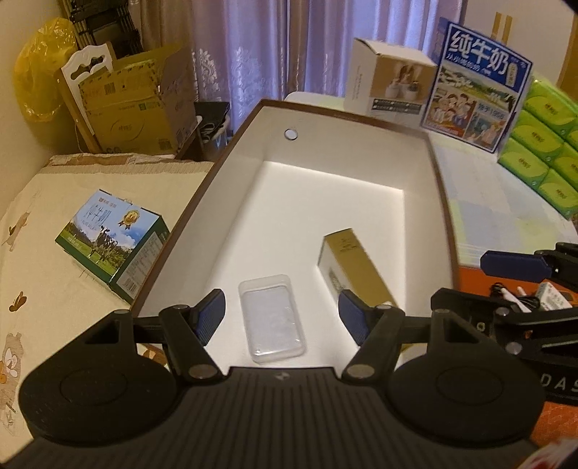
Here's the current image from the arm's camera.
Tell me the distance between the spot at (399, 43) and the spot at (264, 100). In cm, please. I'd say 120 cm.
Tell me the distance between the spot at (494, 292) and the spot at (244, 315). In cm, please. I'd say 35 cm.
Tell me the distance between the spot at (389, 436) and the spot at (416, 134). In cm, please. I'd say 38 cm.
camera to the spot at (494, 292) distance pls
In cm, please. I'd estimate 29 cm.
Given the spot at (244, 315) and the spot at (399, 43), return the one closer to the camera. the spot at (244, 315)
